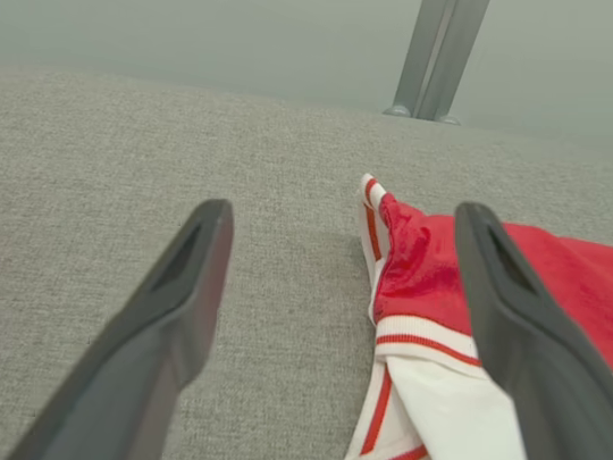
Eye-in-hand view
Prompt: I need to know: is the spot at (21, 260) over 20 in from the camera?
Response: No.

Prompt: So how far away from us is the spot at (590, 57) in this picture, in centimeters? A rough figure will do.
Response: The spot at (590, 57) sits about 70 cm away.

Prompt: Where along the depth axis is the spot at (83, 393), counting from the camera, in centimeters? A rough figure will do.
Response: The camera is 7 cm from the spot at (83, 393).

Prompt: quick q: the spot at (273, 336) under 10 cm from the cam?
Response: No.

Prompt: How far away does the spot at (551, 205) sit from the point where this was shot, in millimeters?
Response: Close to 340 mm.

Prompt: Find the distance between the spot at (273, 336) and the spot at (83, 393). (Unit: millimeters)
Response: Around 158 mm.

